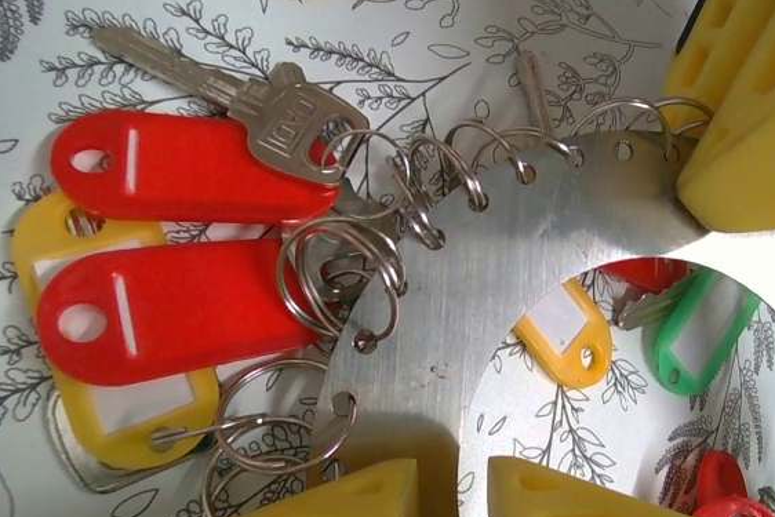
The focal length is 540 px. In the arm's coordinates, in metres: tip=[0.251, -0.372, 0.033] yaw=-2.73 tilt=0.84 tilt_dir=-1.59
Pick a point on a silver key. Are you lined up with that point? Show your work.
Silver key: pixel (288, 117)
Going straight down, the gripper lands at: (445, 479)
Gap right in the picture ≈ -0.031 m
Gap up in the picture ≈ 0.070 m
Picture right, in the arm's axes = (cos(yaw), sin(yaw)) = (cos(-2.73), sin(-2.73)) = (-0.916, -0.400)
Picture up, in the arm's axes = (-sin(yaw), cos(yaw)) = (0.400, -0.916)
Move = gap right × picture right + gap up × picture up = -0.031 × (-0.916, -0.400) + 0.070 × (0.400, -0.916) = (0.056, -0.052) m
Target = tip + move = (0.251, -0.372) + (0.056, -0.052) = (0.307, -0.424) m
Length of the move = √(0.056² + (-0.052)²) = 0.076 m
Lined up (within 0.02 m)? 0.076 ≥ 0.02, so no
